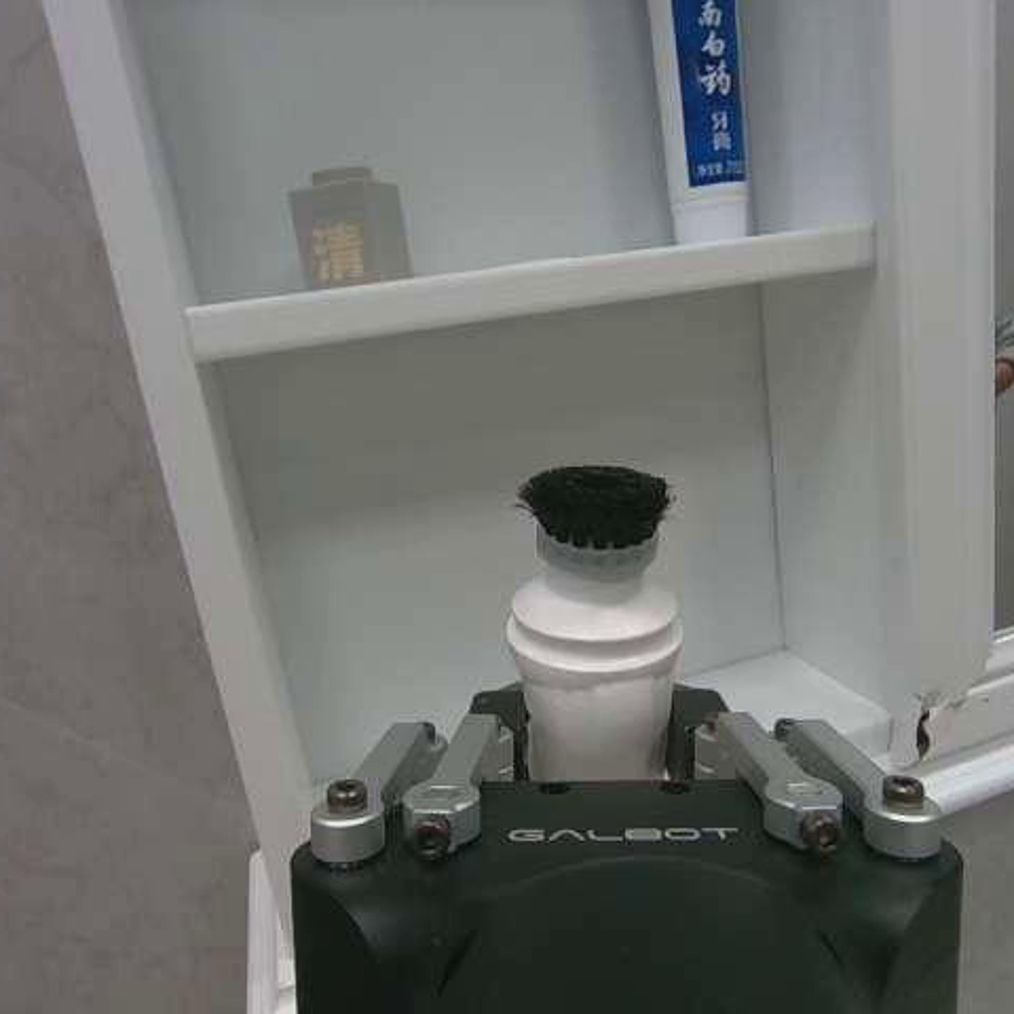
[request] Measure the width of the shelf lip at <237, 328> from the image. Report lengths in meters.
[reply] about 0.018 m
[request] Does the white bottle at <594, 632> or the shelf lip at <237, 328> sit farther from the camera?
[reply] the shelf lip
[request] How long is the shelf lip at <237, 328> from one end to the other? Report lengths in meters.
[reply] about 0.258 m
